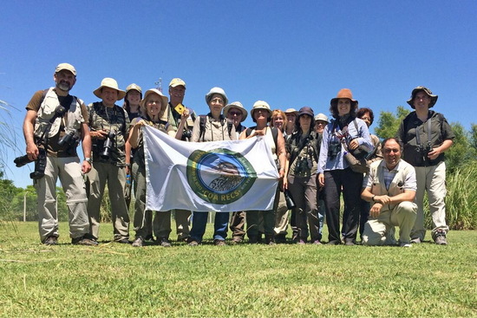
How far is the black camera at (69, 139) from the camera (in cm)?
607.8
